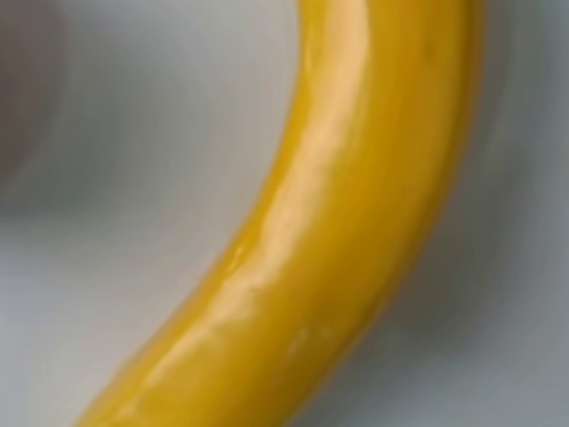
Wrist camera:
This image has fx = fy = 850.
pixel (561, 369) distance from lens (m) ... 0.20
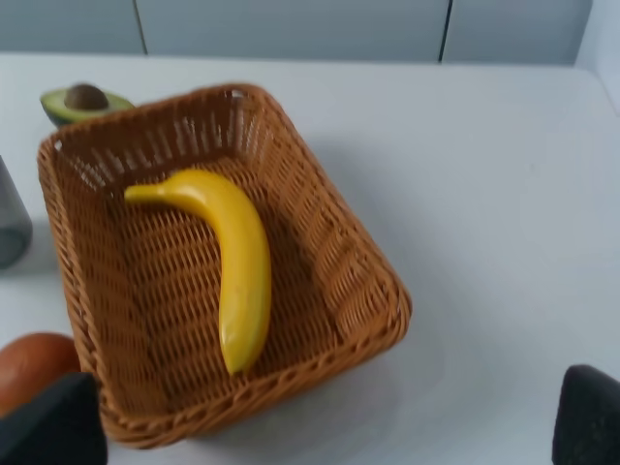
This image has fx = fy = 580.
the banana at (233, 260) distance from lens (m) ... 0.42
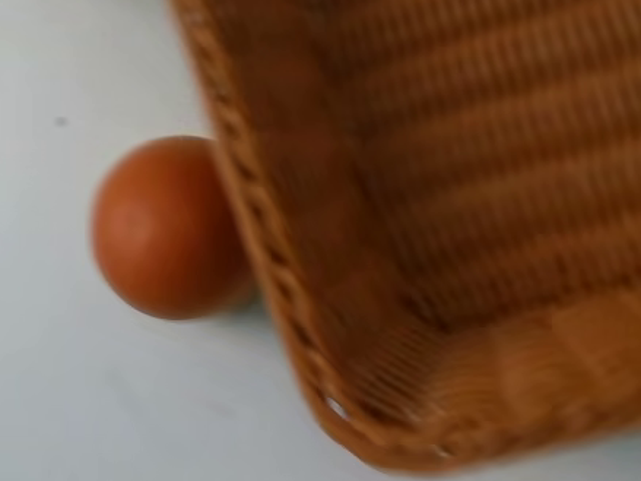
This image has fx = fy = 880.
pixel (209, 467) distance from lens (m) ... 0.35
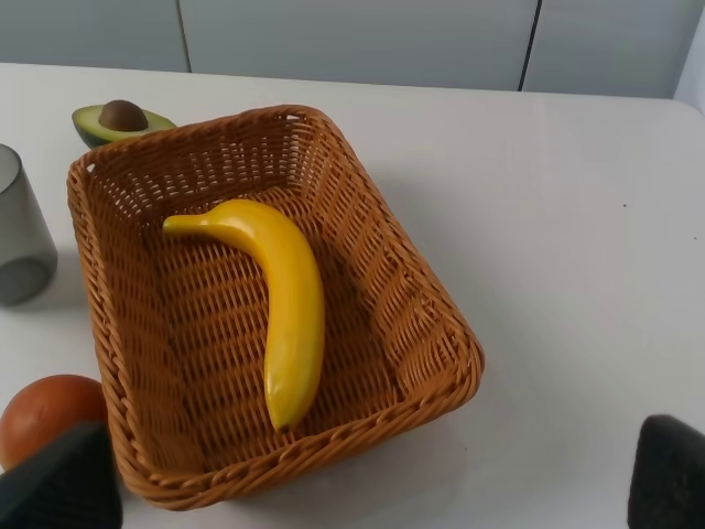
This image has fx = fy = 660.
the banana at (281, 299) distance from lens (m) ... 0.42
